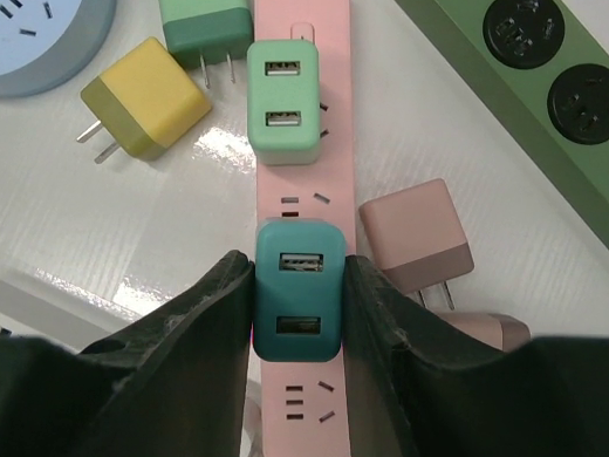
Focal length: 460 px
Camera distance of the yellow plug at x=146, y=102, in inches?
Maybe 8.1 in.
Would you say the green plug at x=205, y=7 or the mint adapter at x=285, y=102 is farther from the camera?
The green plug lies farther out.
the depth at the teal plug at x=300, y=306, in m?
0.131 m.
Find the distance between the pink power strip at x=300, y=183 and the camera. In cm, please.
The depth is 20.5 cm.
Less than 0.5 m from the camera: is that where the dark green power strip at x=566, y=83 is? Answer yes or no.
yes
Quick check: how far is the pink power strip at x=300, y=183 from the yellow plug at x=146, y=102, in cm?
They're about 7.9 cm apart.
